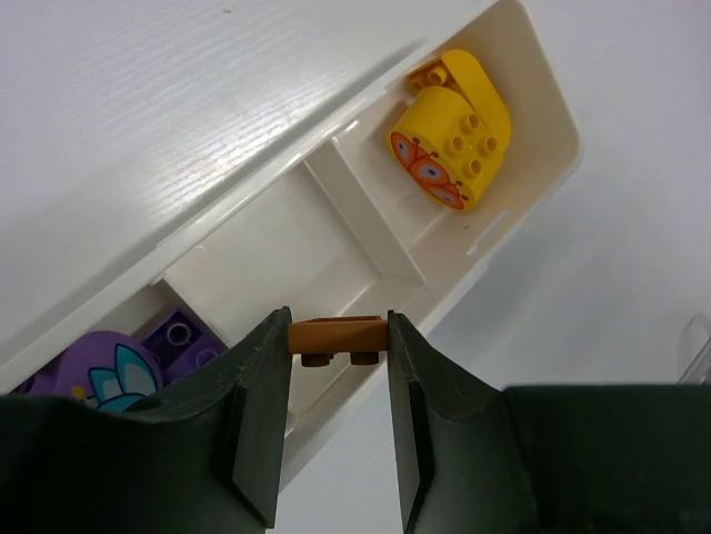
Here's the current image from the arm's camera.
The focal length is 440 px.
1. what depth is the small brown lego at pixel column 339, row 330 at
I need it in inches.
5.3
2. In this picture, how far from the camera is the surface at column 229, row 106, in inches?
8.0
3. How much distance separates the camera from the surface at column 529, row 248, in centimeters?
30.4
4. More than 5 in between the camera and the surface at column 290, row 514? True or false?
true
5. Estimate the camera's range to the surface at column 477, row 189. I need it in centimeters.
23.1
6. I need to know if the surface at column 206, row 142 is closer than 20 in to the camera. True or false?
true
